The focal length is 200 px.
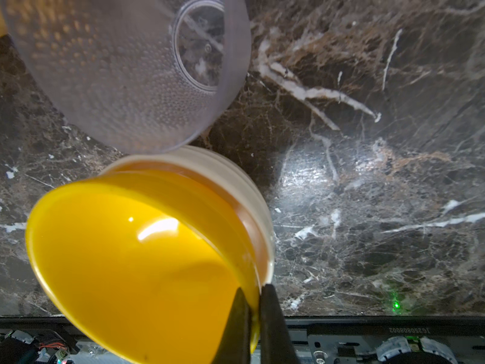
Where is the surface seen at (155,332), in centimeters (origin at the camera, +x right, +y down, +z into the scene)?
(-5.3, 8.7, 13.0)

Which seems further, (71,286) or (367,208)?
(367,208)

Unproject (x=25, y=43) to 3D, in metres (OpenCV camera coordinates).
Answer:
(-0.070, -0.042, 0.071)

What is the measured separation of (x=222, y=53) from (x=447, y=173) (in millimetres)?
163

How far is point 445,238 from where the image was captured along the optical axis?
0.144 m

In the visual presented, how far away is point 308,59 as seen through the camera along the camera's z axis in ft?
0.387

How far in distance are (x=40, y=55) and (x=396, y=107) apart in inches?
6.58

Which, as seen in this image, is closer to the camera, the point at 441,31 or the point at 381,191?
the point at 441,31

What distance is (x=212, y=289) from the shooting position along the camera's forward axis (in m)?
0.136

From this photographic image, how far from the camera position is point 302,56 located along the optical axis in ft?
0.387

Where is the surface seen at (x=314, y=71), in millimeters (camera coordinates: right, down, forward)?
(44, -62, 120)

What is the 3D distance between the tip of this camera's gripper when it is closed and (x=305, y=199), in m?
0.086

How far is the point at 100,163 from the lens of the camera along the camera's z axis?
0.627ft

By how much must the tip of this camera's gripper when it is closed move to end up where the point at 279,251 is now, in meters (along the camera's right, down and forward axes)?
(0.029, 0.010, 0.092)

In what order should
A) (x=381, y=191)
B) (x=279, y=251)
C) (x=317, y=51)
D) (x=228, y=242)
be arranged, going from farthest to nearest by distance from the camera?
1. (x=279, y=251)
2. (x=381, y=191)
3. (x=317, y=51)
4. (x=228, y=242)

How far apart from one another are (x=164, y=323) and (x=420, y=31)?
0.706ft

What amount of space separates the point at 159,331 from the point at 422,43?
0.710 ft

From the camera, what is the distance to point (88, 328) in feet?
0.392

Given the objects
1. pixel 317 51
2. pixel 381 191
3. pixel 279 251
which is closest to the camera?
pixel 317 51

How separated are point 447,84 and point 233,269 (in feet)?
0.483

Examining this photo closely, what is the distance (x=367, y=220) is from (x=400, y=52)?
0.351ft

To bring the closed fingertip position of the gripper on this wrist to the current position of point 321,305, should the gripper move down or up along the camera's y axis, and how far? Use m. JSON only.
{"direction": "down", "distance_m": 0.070}

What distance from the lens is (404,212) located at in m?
0.144

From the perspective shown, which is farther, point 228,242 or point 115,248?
point 115,248

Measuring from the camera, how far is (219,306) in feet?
0.420

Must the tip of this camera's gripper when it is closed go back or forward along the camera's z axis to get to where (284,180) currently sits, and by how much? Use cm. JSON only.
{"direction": "forward", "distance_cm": 6.1}

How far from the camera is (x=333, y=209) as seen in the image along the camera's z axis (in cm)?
15.6
